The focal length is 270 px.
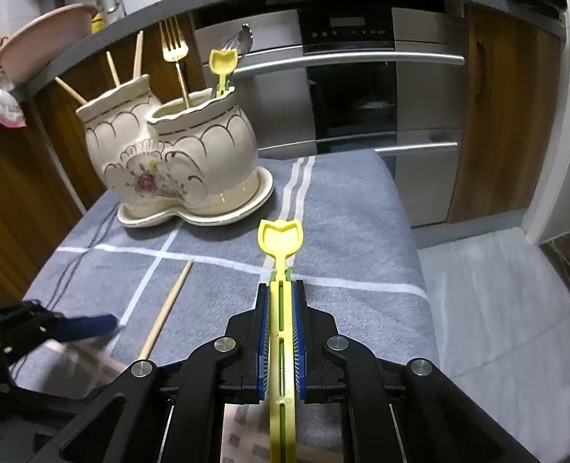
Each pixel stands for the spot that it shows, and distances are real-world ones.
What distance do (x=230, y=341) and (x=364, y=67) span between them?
1.822 ft

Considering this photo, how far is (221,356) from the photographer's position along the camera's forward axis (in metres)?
0.072

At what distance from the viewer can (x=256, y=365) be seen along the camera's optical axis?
0.072 m

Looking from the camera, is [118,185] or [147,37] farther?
[147,37]

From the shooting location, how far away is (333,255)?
20.8 cm

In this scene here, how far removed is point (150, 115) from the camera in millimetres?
199

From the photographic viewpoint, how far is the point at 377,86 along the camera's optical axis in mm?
488

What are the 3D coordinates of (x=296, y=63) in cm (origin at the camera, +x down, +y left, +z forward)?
(-30.3, -2.1, 42.3)

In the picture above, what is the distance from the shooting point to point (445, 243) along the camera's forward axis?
2.696 ft

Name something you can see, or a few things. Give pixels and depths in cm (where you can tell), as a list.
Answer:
- gold fork [174, 52]: 22.4 cm
- yellow plastic utensil [221, 65]: 20.0 cm
- pink bowl [44, 39]
- cream ceramic double holder [176, 154]: 19.1 cm
- oven [348, 88]: 49.2 cm

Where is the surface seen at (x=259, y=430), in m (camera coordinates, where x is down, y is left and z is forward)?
(0.109, 0.013, 0.120)

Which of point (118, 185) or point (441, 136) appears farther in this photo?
point (441, 136)

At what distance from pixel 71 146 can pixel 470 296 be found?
1186 mm

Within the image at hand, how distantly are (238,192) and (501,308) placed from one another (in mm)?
818

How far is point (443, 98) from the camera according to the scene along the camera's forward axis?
0.498m

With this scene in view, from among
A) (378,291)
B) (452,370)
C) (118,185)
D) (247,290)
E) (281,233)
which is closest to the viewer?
(281,233)

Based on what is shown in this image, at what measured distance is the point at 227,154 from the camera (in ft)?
0.665

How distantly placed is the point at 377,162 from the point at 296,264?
0.177m
